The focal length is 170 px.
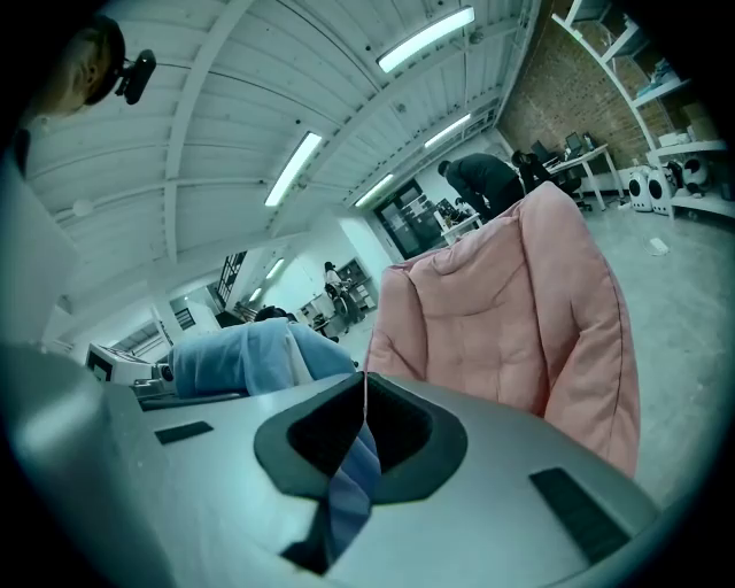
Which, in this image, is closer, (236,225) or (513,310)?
(513,310)

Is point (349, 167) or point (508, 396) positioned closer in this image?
point (508, 396)

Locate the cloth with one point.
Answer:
(348, 488)

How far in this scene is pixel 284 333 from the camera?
14.2 centimetres

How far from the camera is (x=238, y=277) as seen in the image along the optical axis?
4210 mm

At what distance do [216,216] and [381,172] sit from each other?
3583mm

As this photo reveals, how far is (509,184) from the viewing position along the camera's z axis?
3.421ft

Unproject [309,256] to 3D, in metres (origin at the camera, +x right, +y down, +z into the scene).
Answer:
(-1.543, -0.871, 4.355)

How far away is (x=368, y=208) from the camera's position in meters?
4.858

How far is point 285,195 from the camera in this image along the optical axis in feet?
9.121

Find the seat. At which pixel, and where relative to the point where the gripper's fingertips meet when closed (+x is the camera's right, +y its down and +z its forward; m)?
[505,310], offset (0.348, -0.002, 0.258)

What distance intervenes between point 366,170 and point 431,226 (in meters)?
2.285

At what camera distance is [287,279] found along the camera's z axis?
15.625 ft

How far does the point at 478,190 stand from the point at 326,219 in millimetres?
3422

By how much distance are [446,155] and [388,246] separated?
10.087 feet

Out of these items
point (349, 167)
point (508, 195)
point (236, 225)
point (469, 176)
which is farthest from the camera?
point (349, 167)

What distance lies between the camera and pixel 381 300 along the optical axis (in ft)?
2.073

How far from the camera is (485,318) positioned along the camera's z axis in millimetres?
417

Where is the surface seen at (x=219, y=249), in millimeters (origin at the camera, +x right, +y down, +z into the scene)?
(-2681, -726, 2526)
